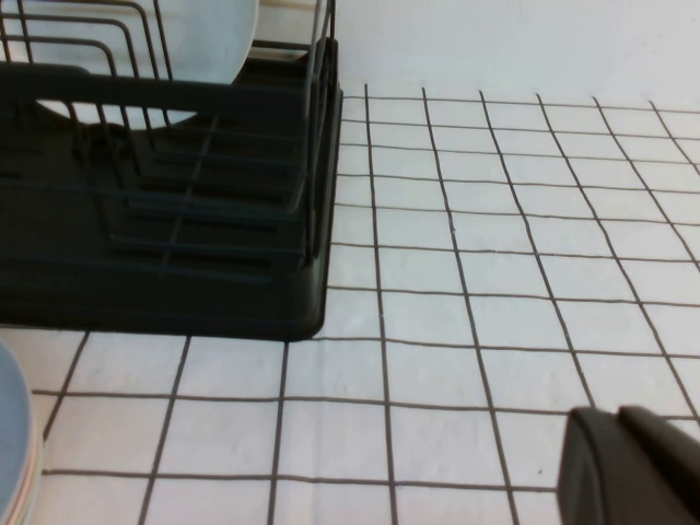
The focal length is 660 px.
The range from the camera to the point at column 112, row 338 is 354 millimeters.
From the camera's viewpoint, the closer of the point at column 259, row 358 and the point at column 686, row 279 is the point at column 259, row 358.
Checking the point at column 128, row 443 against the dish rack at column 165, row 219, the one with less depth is the point at column 128, row 443.
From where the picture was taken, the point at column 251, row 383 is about 338 millimeters away.
